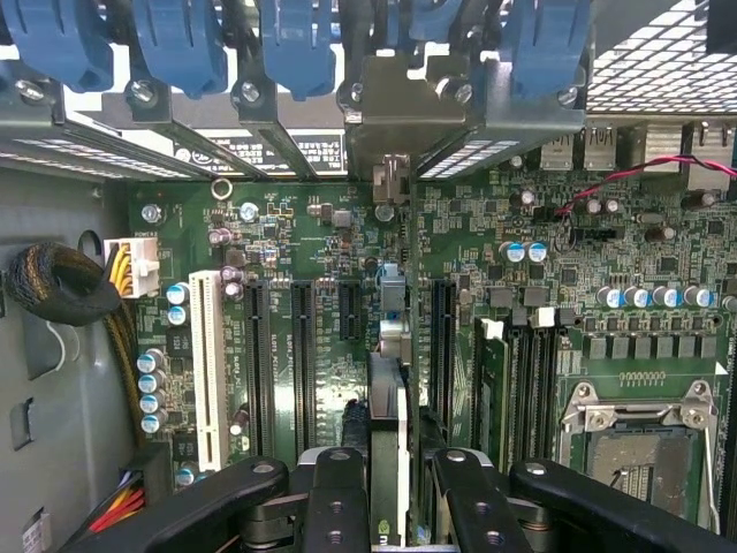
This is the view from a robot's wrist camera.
Q: Figure out whether the gpu at (x=388, y=396) or the motherboard at (x=324, y=242) is nearer the camera.
A: The gpu.
Q: The spot at pixel (x=491, y=256) is how far from the camera, in cm?
A: Approximately 20.1 cm.
Q: Can you estimate how far the motherboard at (x=324, y=242) is from the gpu at (x=388, y=396), in cm?
A: Approximately 8.7 cm.
Q: Which is closest to the camera between the spot at pixel (x=507, y=122) and the spot at pixel (x=101, y=259)?
A: The spot at pixel (x=507, y=122).
Q: From the camera's point of view, is the spot at pixel (x=212, y=84) more than 5 cm away? Write 1 for yes and 0 for no.
A: 1
Q: what is distance of the spot at pixel (x=621, y=501) to the camera
Answer in cm.
A: Approximately 8.7 cm.
Q: If I'm looking through this camera, how far away is the spot at pixel (x=222, y=406), in cm?
A: Approximately 19.8 cm.
